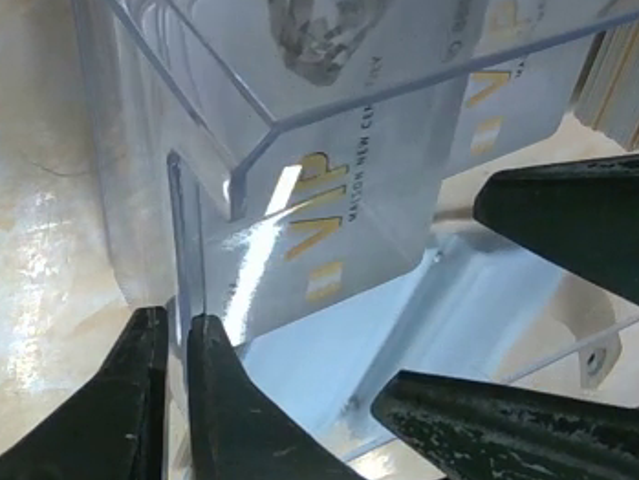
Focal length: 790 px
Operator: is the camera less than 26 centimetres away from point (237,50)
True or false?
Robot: true
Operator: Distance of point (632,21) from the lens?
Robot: 19.8 centimetres
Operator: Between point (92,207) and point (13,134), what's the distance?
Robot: 2.8 centimetres
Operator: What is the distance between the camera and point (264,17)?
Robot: 11.6 centimetres
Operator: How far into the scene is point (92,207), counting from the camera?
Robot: 16.3 centimetres
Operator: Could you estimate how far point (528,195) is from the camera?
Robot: 15.3 centimetres
